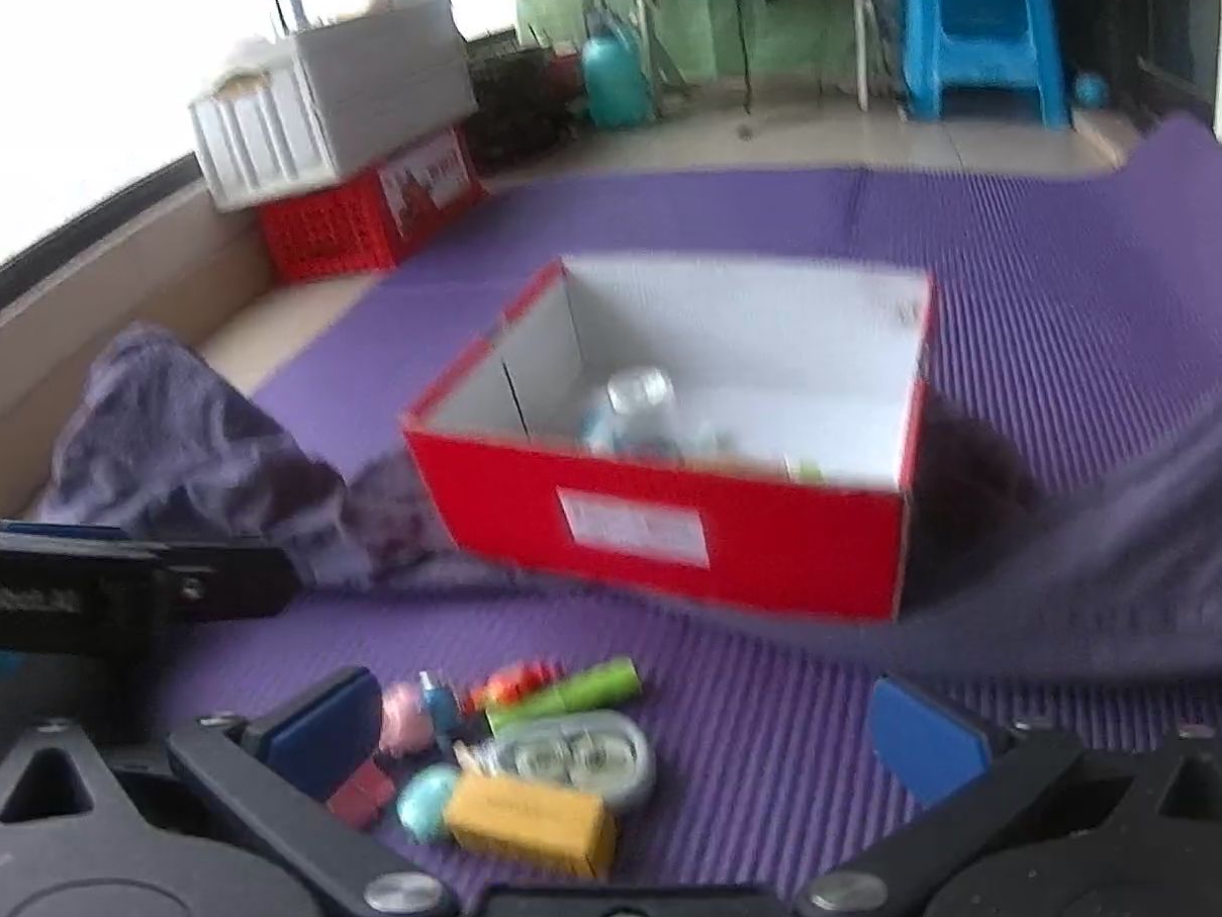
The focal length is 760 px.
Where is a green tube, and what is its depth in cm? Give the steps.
Location: (608, 683)
Opposite edges: (491, 730), (637, 673)
Size in pixels = sqrt((637 - 491)^2 + (730 - 673)^2) = 157 px
True size ≈ 8.1 cm
Distance = focal length * true size / size in pixels = 760 * 8.1 / 157 = 39.2 cm
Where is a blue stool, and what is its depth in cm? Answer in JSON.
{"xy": [979, 17], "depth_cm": 118.9}
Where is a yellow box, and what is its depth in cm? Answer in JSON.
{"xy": [558, 829], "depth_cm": 30.1}
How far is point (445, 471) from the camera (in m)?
0.425
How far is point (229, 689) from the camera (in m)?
0.432
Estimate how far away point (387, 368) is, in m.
0.739
